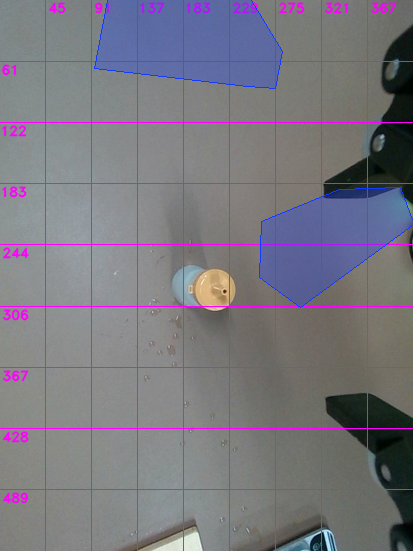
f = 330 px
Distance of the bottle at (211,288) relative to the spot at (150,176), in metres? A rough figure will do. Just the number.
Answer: 0.26
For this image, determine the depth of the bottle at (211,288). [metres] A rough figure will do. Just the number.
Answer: 0.42
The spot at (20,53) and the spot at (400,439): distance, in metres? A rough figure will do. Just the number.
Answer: 0.67
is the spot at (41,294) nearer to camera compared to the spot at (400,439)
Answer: no
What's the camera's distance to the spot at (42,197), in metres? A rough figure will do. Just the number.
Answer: 0.52
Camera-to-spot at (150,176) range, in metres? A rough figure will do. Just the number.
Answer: 0.56
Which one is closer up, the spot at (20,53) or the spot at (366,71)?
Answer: spot at (20,53)
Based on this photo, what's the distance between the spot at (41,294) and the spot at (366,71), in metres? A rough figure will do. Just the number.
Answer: 0.75
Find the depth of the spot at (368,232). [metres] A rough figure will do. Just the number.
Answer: 0.66
